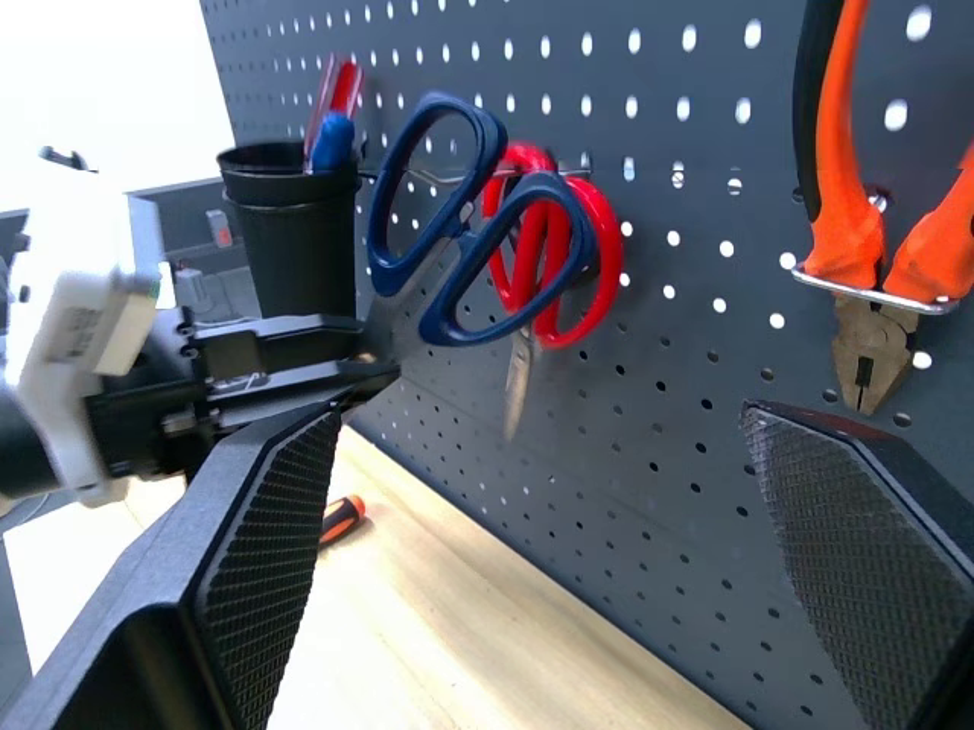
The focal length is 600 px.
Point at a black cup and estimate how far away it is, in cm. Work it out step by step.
Location: (296, 216)
Edge pixels: (240, 230), (353, 228)
Size in the image = sqrt((353 - 240)**2 + (230 - 228)**2) = 113 px
Physical size ~ 6.1 cm
Distance = focal length * physical size / size in the image = 600 * 6.1 / 113 = 32.4 cm
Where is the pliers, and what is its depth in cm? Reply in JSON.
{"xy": [932, 274], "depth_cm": 14.8}
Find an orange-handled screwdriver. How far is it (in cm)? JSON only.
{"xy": [346, 510], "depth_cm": 45.4}
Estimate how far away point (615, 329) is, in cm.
27.0
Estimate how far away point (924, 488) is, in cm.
7.0
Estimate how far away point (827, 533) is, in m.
0.082
